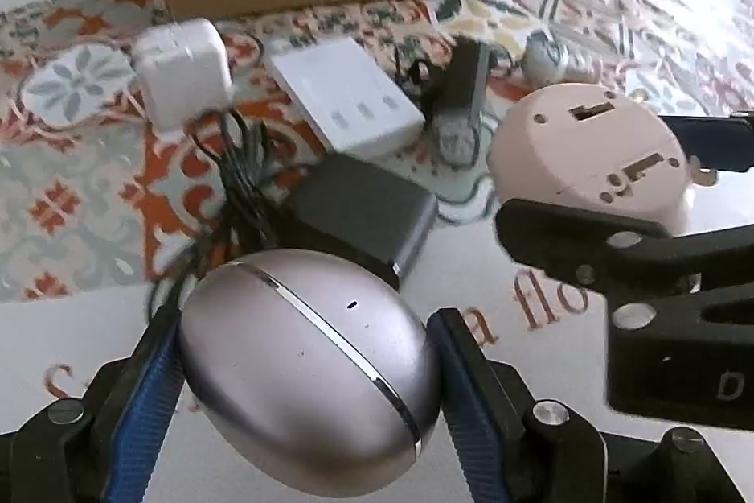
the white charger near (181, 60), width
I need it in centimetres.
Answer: 4.3 centimeters
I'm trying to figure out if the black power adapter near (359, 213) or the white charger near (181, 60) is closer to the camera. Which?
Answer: The black power adapter
